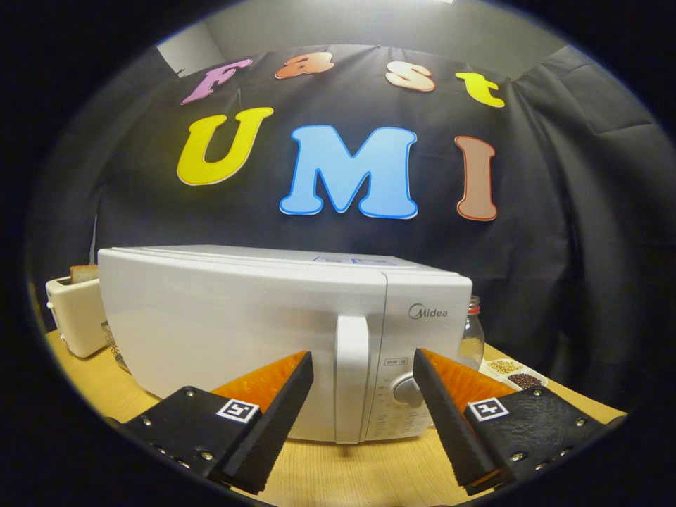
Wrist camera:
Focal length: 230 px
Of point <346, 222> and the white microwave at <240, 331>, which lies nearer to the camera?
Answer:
The white microwave at <240, 331>
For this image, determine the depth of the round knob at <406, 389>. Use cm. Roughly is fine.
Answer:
About 16 centimetres
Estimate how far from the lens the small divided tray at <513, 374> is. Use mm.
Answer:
About 274 millimetres
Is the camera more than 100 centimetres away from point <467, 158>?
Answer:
No
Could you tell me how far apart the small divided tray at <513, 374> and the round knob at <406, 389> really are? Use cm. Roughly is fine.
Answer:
About 31 centimetres
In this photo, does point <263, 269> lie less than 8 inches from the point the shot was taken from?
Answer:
Yes
